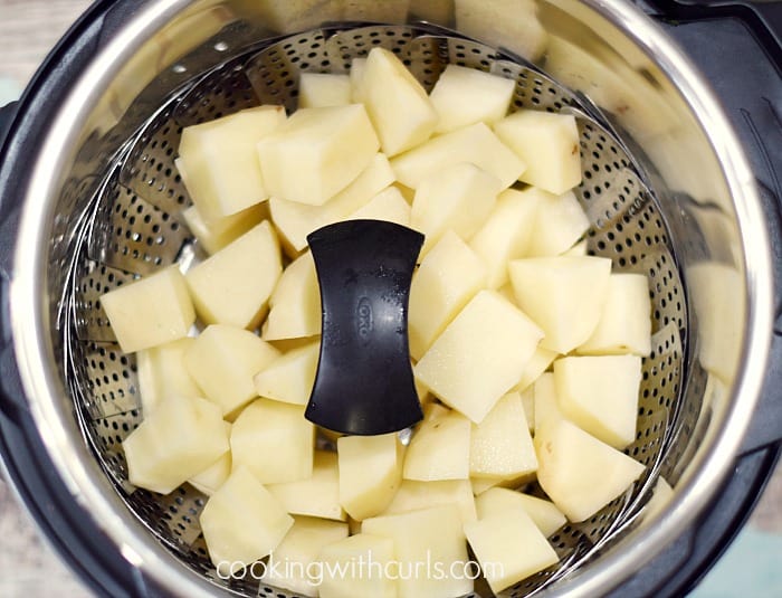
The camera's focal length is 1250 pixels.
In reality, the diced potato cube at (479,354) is 4 cm wide.
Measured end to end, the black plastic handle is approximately 7 cm.
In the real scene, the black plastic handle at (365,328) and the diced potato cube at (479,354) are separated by 4 cm, point to point.
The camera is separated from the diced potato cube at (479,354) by 42 cm.
